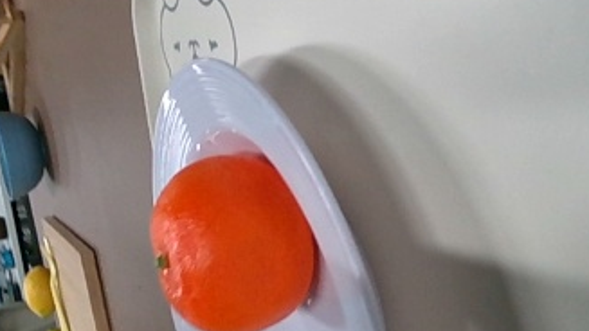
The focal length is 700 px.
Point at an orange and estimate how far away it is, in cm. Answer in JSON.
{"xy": [231, 238], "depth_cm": 25.6}
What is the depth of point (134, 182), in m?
0.575
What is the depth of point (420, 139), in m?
0.222
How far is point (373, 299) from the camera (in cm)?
19.7
